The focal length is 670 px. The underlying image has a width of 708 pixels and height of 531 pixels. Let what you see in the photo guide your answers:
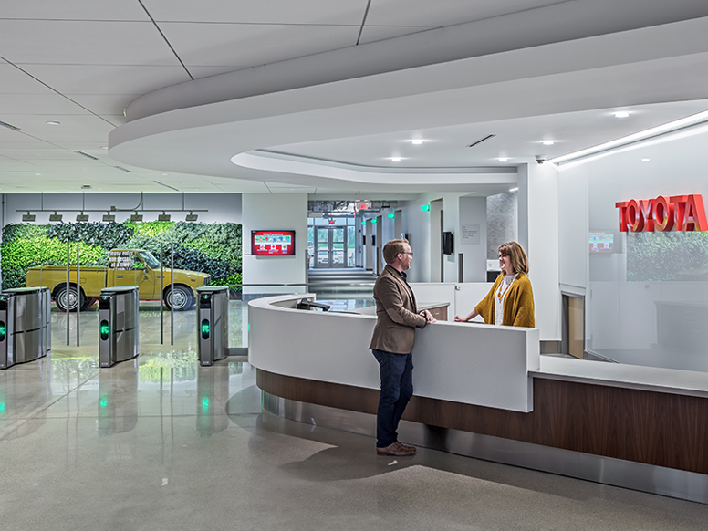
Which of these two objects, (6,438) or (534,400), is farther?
(6,438)

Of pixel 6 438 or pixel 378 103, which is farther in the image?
pixel 6 438

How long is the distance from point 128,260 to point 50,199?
12.4ft

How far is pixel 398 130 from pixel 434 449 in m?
2.37

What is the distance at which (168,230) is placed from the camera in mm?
17344

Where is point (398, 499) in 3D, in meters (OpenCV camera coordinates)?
(0.26, 1.37, 3.93)

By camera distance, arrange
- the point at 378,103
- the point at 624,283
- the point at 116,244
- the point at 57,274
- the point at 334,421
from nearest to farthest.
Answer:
the point at 378,103 < the point at 334,421 < the point at 624,283 < the point at 57,274 < the point at 116,244

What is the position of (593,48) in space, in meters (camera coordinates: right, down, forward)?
(1.13, -1.02, 3.16)

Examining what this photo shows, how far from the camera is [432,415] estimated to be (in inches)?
194

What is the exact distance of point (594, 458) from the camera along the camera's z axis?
4.25 m

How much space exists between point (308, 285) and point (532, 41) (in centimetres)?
642

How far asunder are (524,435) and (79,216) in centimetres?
1470

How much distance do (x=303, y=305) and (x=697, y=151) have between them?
3.96m

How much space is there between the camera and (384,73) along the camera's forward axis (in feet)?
12.7

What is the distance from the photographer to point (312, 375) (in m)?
5.60

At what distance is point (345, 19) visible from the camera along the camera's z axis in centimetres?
352

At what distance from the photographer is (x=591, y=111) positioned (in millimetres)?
5638

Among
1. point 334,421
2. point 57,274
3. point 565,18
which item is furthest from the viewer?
point 57,274

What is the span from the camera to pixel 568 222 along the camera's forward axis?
28.7 ft

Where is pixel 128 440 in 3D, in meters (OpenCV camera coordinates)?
(-1.75, 1.35, 5.17)

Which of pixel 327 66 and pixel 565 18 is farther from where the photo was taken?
pixel 327 66

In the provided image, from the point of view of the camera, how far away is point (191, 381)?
741cm

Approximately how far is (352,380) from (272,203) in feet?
37.2
